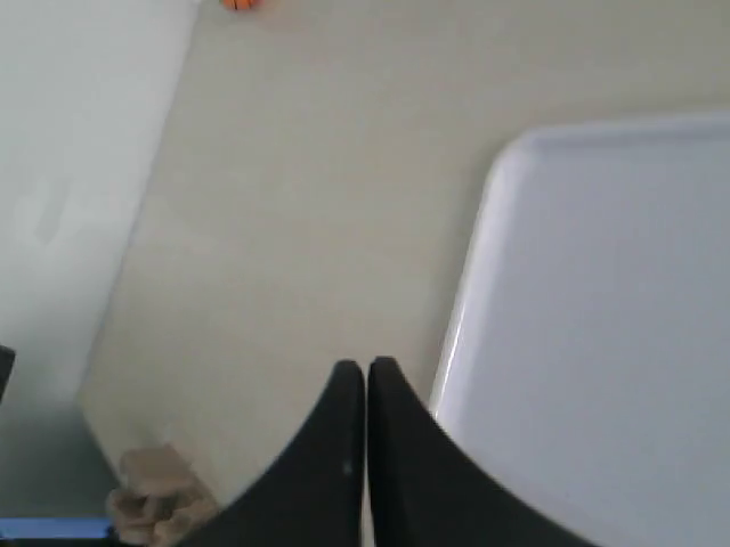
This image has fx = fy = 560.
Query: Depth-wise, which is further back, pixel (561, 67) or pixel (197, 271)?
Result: pixel (197, 271)
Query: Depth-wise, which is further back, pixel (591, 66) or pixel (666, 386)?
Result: pixel (591, 66)
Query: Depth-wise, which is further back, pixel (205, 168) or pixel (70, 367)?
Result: pixel (70, 367)
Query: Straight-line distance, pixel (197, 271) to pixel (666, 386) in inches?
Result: 21.9
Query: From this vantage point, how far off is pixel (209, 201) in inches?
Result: 28.6
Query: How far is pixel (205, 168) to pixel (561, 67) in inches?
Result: 22.1
